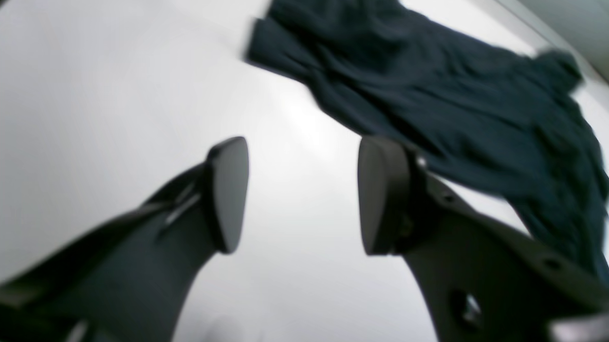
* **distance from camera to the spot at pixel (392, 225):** 8.9 centimetres
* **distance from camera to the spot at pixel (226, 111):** 23.7 centimetres
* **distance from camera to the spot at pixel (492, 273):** 5.9 centimetres
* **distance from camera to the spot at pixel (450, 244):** 7.2 centimetres
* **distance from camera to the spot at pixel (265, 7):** 30.1 centimetres
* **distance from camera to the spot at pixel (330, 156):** 25.7 centimetres
